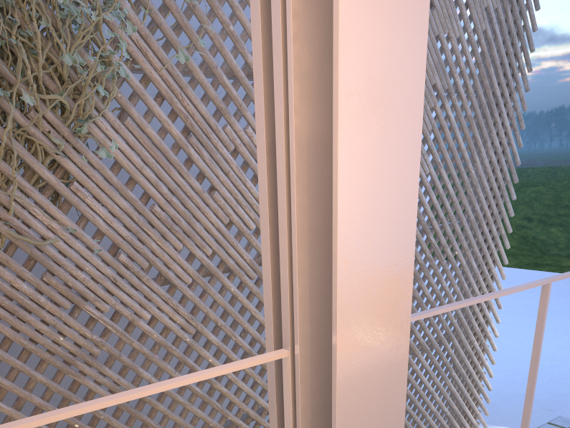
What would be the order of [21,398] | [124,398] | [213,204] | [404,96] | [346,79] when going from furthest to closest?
[213,204] > [21,398] > [404,96] > [346,79] > [124,398]

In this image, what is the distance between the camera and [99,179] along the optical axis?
2.26 metres

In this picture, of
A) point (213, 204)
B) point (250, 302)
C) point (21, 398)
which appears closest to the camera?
point (21, 398)

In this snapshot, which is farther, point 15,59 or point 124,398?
point 15,59

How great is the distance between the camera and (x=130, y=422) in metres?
2.39

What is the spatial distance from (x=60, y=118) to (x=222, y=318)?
1.05 metres

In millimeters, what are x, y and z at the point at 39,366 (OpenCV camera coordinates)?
(-912, 532, 2125)

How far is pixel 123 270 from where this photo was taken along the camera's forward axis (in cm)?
232

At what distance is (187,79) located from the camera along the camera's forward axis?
407 cm

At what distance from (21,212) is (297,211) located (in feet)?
4.95

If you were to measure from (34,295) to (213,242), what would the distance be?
0.82m

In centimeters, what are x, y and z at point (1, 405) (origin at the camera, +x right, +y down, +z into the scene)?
(-100, 63, 195)

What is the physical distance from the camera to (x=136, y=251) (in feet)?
7.78

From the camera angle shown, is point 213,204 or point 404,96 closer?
point 404,96

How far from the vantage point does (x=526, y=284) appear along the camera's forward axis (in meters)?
1.27

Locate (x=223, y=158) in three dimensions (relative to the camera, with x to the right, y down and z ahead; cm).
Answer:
(-26, -21, 270)

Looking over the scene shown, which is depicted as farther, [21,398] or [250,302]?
[250,302]

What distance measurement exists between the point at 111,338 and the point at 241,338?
133 centimetres

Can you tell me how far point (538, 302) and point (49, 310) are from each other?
8646 millimetres

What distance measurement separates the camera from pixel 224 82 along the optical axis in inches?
106

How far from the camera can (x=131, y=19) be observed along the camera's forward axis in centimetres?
239

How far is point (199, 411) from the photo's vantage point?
2580 millimetres

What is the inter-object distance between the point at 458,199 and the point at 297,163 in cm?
352
